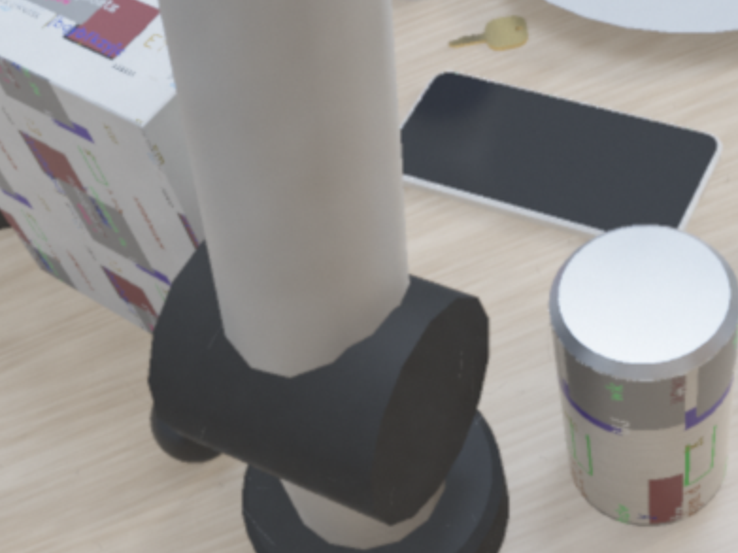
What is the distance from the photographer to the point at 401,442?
411 millimetres

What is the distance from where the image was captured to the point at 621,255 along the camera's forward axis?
44.7 centimetres

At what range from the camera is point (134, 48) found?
1.504 ft

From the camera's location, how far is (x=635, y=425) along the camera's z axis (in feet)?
1.459

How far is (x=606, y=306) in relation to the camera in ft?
1.427

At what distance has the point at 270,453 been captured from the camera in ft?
1.383

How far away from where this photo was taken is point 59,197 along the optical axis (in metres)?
0.550

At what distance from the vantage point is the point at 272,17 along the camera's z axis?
1.059ft
